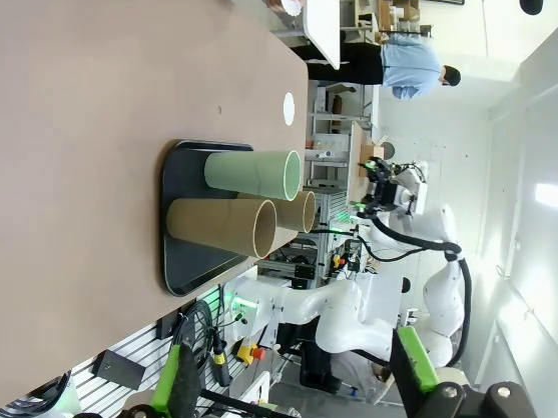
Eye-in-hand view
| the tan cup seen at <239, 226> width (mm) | 72 |
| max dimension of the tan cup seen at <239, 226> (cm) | 17 |
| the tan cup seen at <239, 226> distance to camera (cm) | 50 |
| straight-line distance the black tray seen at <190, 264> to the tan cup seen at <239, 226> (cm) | 19 |
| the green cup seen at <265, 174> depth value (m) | 0.59 |
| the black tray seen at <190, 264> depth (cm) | 64 |
